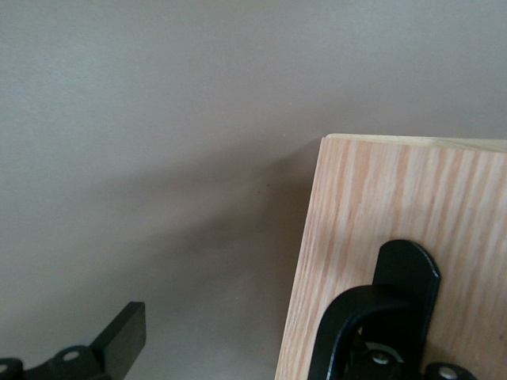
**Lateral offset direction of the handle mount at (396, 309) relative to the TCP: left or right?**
For alignment with the handle mount at (396, 309), the direction of travel is right.

